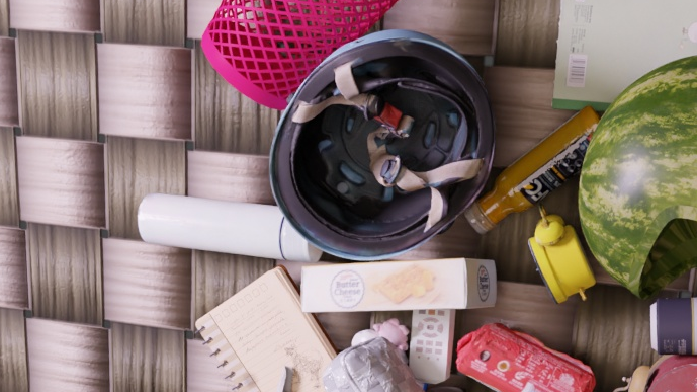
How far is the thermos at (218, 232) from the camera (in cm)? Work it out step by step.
Edge pixels: (137, 228), (320, 249)
Actual size across the line of sight ≈ 22.9 cm
Size in pixels = √((320 - 137)² + (249 - 228)²) = 184 px
Focal length ≈ 930 px
Depth = focal length × actual size / size in pixels = 930 × 22.9 / 184 = 115.7 cm
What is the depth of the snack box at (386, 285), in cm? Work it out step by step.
Edge pixels: (300, 288), (496, 283)
Actual size across the line of sight ≈ 23.0 cm
Size in pixels = √((496 - 300)² + (288 - 283)²) = 196 px
Depth = focal length × actual size / size in pixels = 930 × 23.0 / 196 = 109.1 cm
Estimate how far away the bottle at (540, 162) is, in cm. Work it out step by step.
Edge pixels: (468, 221), (599, 117)
Actual size across the line of sight ≈ 19.1 cm
Size in pixels = √((599 - 468)² + (221 - 117)²) = 167 px
Depth = focal length × actual size / size in pixels = 930 × 19.1 / 167 = 106.4 cm
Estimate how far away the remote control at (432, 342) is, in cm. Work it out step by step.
Edge pixels: (433, 309), (428, 384)
Actual size across the line of sight ≈ 9.2 cm
Size in pixels = √((433 - 428)² + (384 - 309)²) = 75 px
Depth = focal length × actual size / size in pixels = 930 × 9.2 / 75 = 114.1 cm
